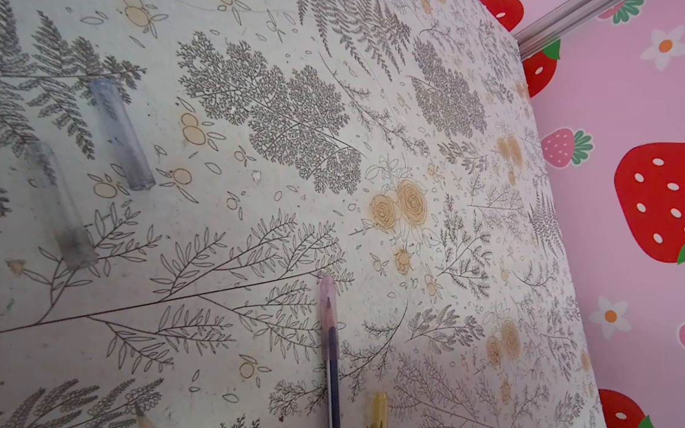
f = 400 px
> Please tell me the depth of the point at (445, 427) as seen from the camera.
11.1 inches.
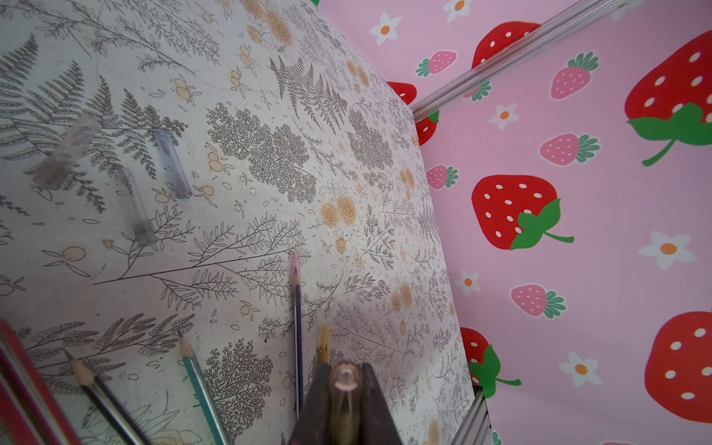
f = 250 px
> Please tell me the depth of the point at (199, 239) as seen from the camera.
7.3 inches.
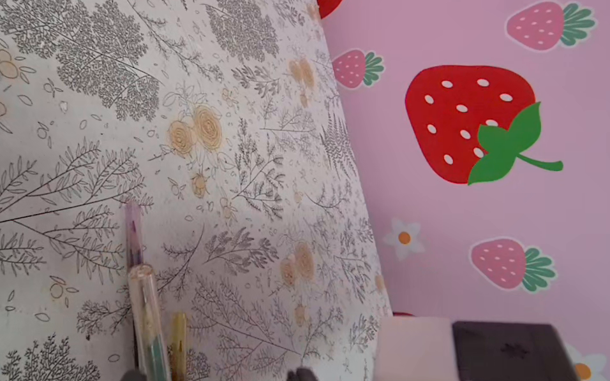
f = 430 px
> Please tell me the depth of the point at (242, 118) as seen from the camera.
16.1 inches.
